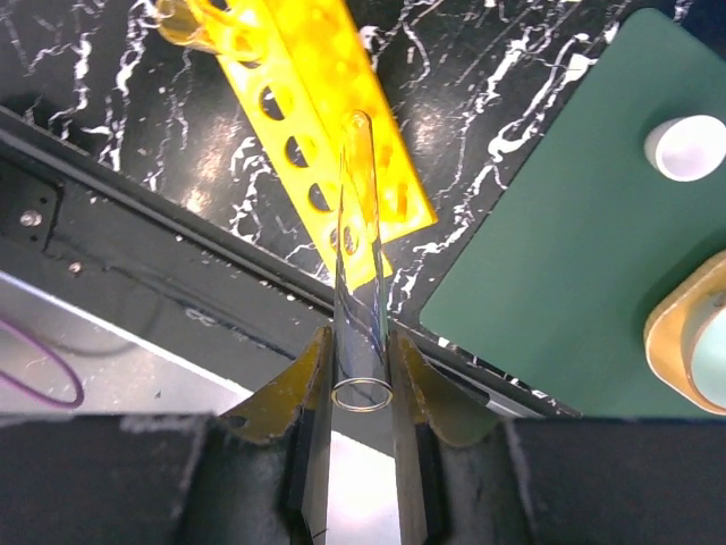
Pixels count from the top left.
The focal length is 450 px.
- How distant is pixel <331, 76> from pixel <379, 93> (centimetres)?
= 3.8
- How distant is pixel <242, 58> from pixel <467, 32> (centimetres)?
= 17.1
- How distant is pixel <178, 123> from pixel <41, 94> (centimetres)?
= 11.4
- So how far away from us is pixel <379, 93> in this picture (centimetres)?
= 30.6
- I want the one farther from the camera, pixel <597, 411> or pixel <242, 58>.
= pixel <597, 411>
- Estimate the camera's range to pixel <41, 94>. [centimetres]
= 35.8
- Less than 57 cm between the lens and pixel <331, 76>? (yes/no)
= yes
